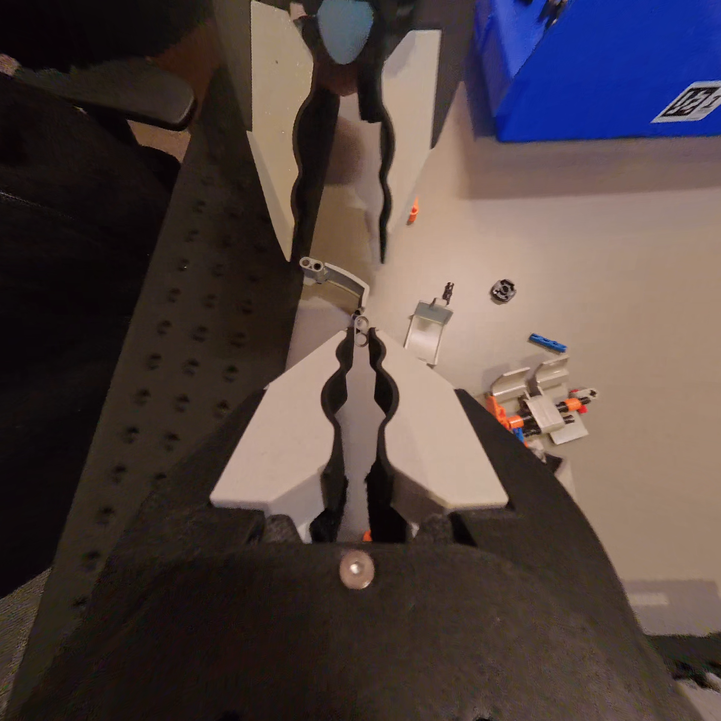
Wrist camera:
Prompt: what depth is the spot at pixel (506, 158) at
Use cm.
Response: 24.4 centimeters

Prompt: What's the camera's distance to the spot at pixel (3, 610)? Use cm.
Response: 81.2 centimeters

Prompt: What's the camera depth reading for the spot at pixel (618, 379)? Use cm.
Response: 20.9 centimeters

Prompt: Would the spot at pixel (396, 260) be farther from the viewpoint than the spot at pixel (307, 391)? Reply YES or NO.
Response: YES

Prompt: Camera-to-spot at pixel (234, 148) range? Use cm.
Response: 21.4 centimeters

Prompt: Depth to the spot at pixel (648, 9), please. Use cm.
Response: 16.0 centimeters

Prompt: what is distance between the spot at pixel (506, 158) and the spot at pixel (618, 379)
Use cm.
Response: 19.0 centimeters

Prompt: Estimate how far the spot at pixel (234, 148) lies from the spot at pixel (3, 610) in the physical scene. Use cm.
Response: 133.7 centimeters

